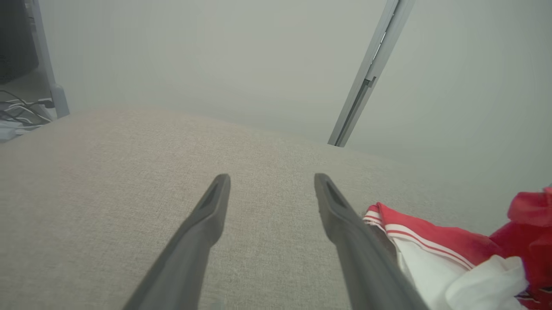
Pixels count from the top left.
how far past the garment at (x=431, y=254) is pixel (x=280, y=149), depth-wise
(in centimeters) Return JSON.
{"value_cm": 15.7}

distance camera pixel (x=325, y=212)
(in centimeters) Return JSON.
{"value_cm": 8.4}

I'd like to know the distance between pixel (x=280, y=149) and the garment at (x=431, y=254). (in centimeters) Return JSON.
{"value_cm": 24.9}

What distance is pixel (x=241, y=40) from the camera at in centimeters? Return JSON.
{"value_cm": 61.3}

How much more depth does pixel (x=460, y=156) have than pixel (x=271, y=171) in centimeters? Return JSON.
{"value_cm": 47.8}

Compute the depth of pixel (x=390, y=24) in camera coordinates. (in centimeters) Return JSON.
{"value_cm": 59.5}

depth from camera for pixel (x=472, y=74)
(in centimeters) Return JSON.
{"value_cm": 64.0}

